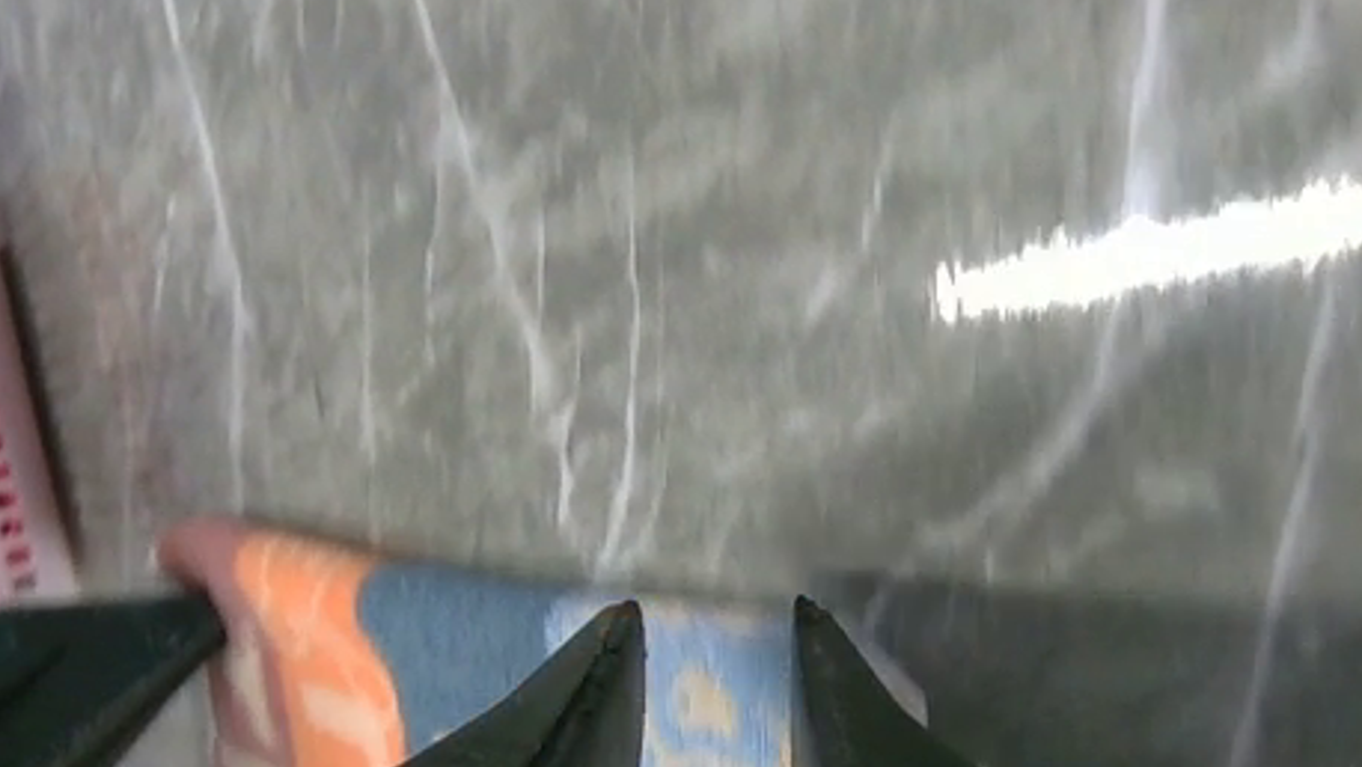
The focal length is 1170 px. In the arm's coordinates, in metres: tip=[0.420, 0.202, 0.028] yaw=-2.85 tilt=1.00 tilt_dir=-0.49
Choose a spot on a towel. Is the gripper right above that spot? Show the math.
Towel: pixel (718, 616)
Where the gripper would land: (796, 612)
Gap right in the image ≈ -0.014 m
Gap up in the image ≈ -0.004 m
Image right, in the arm's axes = (cos(yaw), sin(yaw)) = (cos(-2.85), sin(-2.85)) = (-0.958, -0.287)
Image up, in the arm's axes = (-sin(yaw), cos(yaw)) = (0.287, -0.958)
Move = gap right × image right + gap up × image up = -0.014 × (-0.958, -0.287) + (-0.004) × (0.287, -0.958) = (0.012, 0.008) m
Target = tip + move = (0.420, 0.202) + (0.012, 0.008) = (0.432, 0.210) m
Distance to move = √(0.012² + 0.008²) = 0.014 m
Lined up (within 0.02 m)? 0.014 < 0.02, so yes
